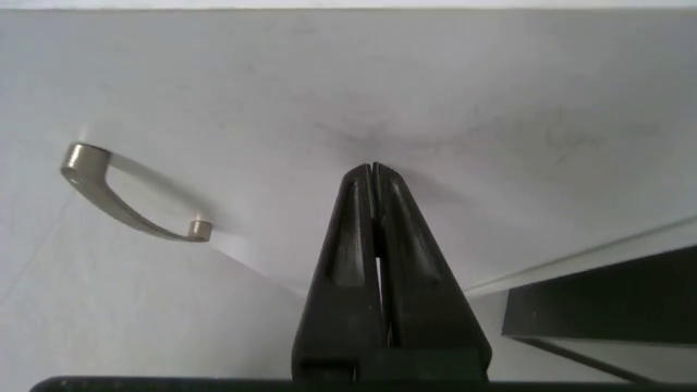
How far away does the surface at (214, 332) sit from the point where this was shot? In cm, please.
roughly 91.3 centimeters
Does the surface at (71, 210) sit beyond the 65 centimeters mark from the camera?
yes
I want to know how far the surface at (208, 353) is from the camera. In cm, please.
roughly 89.7 centimeters
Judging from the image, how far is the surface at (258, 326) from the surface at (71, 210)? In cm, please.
roughly 64.8 centimeters
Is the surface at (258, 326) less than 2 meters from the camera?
yes
